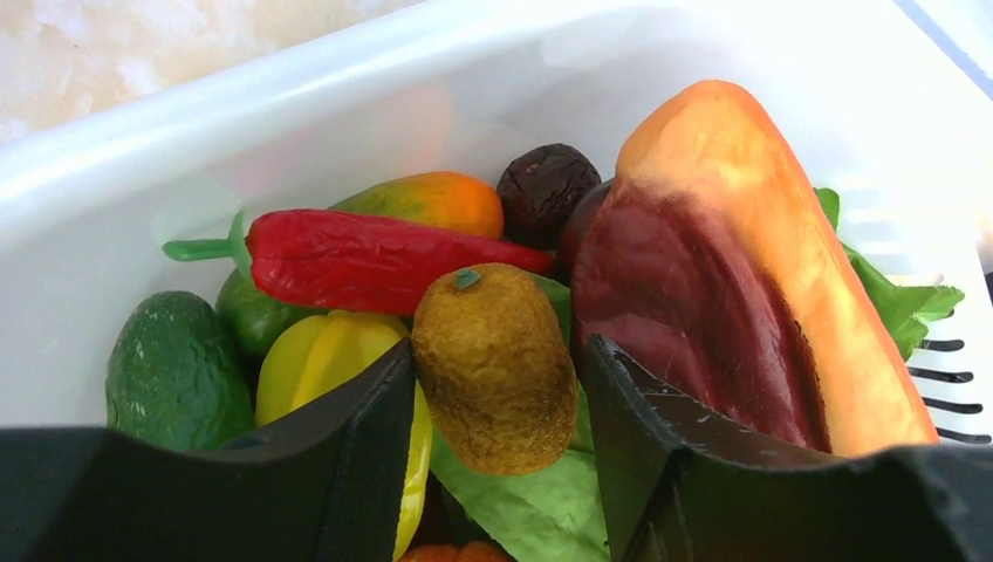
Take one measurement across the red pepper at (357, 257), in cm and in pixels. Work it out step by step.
Real size ≈ 2.9 cm
Endpoints: (352, 311), (361, 215)
Size in pixels = √((361 - 352)² + (311 - 215)²) = 96 px
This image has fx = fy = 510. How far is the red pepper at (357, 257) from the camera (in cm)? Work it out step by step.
Depth = focal length × real size / size in pixels = 510 × 2.9 / 96 = 15.4 cm
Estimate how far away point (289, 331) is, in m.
0.159
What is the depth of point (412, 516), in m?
0.158
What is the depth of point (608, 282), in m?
0.153
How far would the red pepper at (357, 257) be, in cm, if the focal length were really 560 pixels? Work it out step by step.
Depth = focal length × real size / size in pixels = 560 × 2.9 / 96 = 16.9 cm
